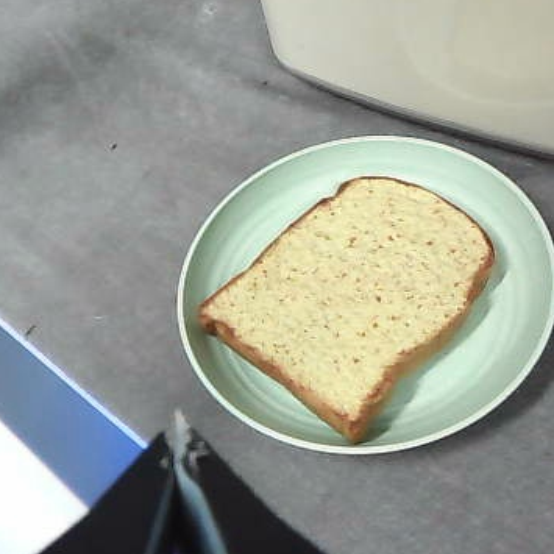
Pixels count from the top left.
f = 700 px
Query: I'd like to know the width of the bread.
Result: About 13.8 centimetres.
